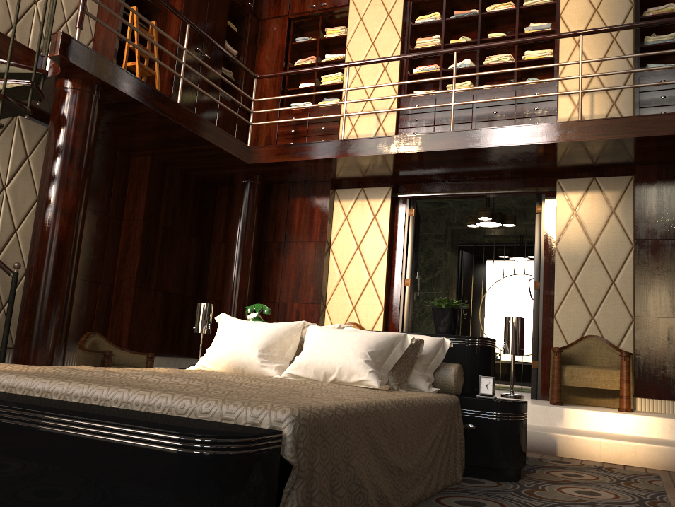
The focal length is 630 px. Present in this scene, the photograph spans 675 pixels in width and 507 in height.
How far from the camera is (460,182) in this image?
19.2 ft

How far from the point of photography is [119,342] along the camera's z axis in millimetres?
5551

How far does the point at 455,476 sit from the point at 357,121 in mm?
4275

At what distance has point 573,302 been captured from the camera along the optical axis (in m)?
5.14

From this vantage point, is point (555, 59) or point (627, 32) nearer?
point (627, 32)

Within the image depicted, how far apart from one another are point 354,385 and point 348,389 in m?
0.31

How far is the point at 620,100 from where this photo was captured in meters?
5.27

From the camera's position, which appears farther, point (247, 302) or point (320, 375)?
point (247, 302)

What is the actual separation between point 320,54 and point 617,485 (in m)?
5.26

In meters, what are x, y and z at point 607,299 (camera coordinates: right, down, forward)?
(2.17, 0.37, 5.04)

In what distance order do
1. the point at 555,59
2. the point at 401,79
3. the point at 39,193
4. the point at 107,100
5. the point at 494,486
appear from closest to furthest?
the point at 494,486 → the point at 39,193 → the point at 107,100 → the point at 555,59 → the point at 401,79

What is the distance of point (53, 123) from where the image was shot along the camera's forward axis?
4.16 m

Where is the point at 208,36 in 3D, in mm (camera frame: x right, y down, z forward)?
(-1095, -1838, 5304)

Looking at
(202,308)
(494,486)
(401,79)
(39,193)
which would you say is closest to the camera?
(494,486)

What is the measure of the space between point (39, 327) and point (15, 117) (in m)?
1.83

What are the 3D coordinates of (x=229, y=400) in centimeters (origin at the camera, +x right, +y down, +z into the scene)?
(-27, 37, 158)

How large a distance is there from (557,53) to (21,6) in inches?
177

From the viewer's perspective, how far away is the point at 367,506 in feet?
5.80

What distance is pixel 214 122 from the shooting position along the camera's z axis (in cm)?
636

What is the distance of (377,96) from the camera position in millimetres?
6233

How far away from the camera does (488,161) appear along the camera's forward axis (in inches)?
206

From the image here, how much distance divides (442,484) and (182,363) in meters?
4.20

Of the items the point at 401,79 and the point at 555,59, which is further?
the point at 401,79
